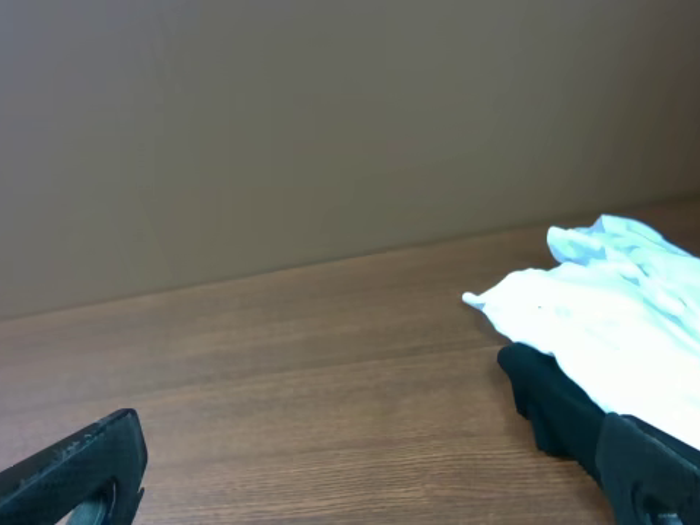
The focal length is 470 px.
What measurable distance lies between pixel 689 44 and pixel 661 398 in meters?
0.418

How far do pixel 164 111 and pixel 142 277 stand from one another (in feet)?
0.791

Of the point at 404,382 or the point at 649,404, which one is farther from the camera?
the point at 404,382

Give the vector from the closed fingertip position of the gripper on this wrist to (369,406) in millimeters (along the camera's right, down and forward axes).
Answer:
(10, 79, 281)

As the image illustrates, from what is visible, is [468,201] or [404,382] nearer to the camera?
[404,382]

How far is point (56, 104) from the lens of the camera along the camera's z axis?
0.582 metres

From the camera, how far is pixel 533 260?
1.691ft

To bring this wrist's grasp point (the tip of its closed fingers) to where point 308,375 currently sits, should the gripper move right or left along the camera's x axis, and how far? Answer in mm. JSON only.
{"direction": "left", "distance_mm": 43}

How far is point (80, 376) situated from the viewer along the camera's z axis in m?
0.528

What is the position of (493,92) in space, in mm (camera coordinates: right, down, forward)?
(165, -194, 528)

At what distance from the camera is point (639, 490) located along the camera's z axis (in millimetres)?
79

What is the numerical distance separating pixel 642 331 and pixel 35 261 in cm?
74.9

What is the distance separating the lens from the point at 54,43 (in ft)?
1.803

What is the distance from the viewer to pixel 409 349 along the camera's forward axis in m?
0.427

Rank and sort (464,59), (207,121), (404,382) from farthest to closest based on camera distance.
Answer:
(207,121), (464,59), (404,382)

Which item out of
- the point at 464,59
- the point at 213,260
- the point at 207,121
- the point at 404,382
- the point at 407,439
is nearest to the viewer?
the point at 407,439

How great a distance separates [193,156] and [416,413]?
0.421 metres

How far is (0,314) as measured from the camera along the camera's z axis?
73.8 cm

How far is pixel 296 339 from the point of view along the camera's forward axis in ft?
1.605

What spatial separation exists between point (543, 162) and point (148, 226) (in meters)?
0.516

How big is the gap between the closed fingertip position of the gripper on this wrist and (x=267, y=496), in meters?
0.264

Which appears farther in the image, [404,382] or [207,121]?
[207,121]

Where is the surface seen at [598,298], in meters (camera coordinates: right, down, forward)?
(0.215, 0.031, 0.394)

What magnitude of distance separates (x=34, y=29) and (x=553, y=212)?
0.642 metres

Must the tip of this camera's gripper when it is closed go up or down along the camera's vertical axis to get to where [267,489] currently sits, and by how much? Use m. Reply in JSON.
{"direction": "down", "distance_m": 0.121}

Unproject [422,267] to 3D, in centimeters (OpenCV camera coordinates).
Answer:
(8.8, 0.6, 56.6)

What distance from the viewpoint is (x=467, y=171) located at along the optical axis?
573 millimetres
